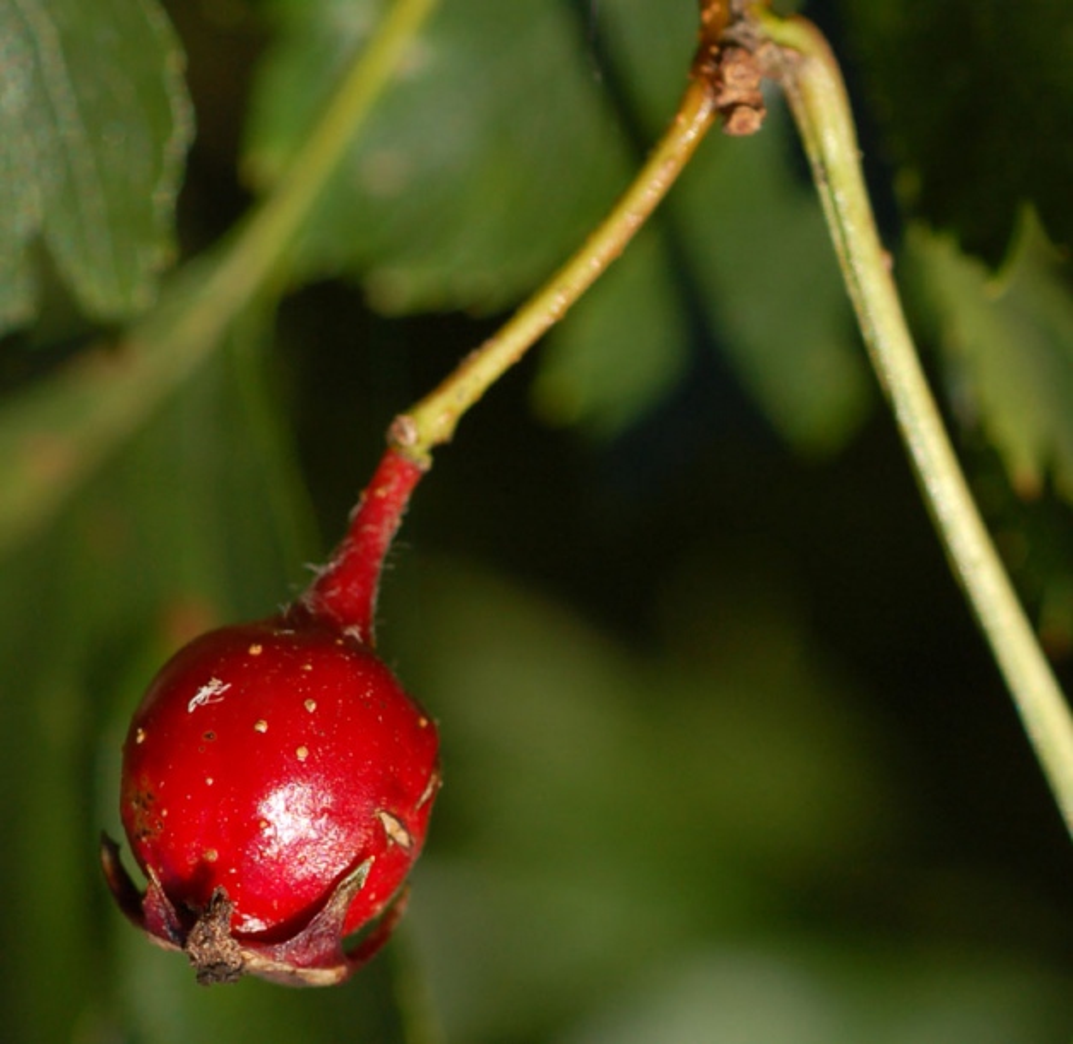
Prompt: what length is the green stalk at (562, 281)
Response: Around 0.015 m.

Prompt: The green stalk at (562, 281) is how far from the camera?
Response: Around 0.071 m.

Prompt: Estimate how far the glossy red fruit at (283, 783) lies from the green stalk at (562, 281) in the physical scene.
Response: Around 0.019 m.

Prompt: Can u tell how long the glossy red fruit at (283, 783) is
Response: Around 0.017 m.

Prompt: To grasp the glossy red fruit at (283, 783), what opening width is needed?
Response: Around 0.010 m.

